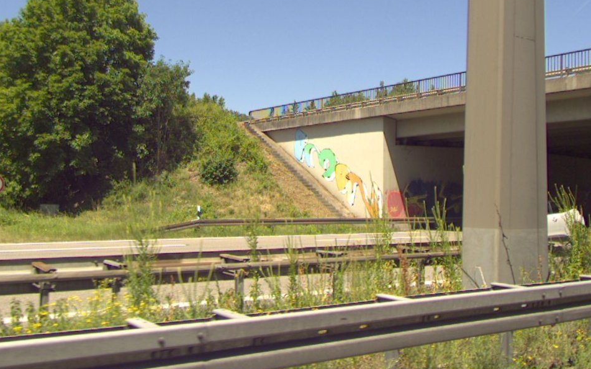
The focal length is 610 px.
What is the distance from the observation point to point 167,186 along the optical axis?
116 feet

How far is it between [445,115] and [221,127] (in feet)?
44.7

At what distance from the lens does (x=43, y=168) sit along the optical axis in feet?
113

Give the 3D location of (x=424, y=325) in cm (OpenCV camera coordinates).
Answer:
(84, 90, 421)

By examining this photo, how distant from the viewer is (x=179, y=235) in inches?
864

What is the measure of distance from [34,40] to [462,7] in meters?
32.4

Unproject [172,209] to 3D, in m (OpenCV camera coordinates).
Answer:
(-6.76, 1.28, 32.72)

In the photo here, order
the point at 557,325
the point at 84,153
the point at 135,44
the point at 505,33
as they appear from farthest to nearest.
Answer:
the point at 135,44 > the point at 84,153 > the point at 505,33 > the point at 557,325

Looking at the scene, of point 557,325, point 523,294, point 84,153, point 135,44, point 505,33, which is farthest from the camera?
point 135,44

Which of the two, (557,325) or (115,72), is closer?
(557,325)

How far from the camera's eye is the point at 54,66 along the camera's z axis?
1359 inches

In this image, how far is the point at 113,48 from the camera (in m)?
35.9

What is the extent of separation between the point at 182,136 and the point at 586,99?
2239 centimetres

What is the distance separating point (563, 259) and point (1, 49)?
1411 inches

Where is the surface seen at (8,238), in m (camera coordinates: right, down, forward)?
(-9.87, 1.79, 19.99)

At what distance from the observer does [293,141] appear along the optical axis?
134 feet

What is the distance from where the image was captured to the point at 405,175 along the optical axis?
3684cm

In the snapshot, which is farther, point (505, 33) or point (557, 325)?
point (505, 33)

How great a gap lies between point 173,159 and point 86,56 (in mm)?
8031

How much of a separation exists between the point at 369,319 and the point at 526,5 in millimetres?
4626

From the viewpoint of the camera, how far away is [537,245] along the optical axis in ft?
23.5

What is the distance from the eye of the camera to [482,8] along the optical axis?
6799 mm

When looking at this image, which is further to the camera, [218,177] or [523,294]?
[218,177]
